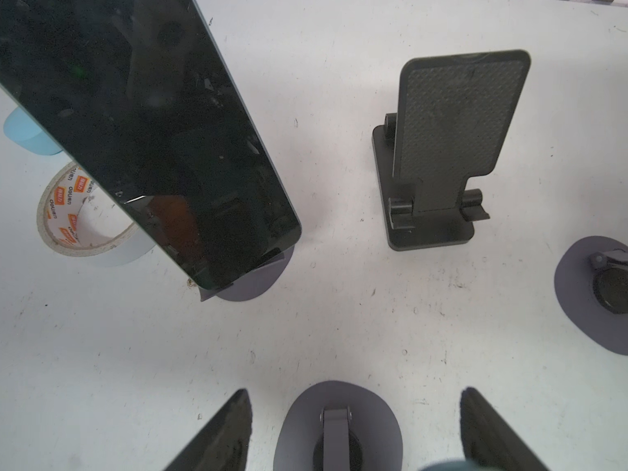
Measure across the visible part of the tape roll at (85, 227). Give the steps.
True size ≈ 8.5 cm
Edges: (45, 188), (121, 264)
Size in pixels = √((121 − 45)² + (264 − 188)²) = 107 px
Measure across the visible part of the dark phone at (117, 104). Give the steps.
True size ≈ 7.4 cm
Edges: (68, 153), (203, 20)
Size in pixels = √((203 − 68)² + (153 − 20)²) = 190 px
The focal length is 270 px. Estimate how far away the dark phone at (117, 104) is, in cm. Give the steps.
Depth = focal length × true size ÷ size in pixels = 270 × 7.4 ÷ 190 = 10.5 cm
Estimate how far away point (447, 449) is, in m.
0.184
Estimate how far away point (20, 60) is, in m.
0.094
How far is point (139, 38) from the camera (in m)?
0.104
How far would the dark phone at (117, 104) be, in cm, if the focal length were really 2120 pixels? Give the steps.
Depth = focal length × true size ÷ size in pixels = 2120 × 7.4 ÷ 190 = 82.6 cm
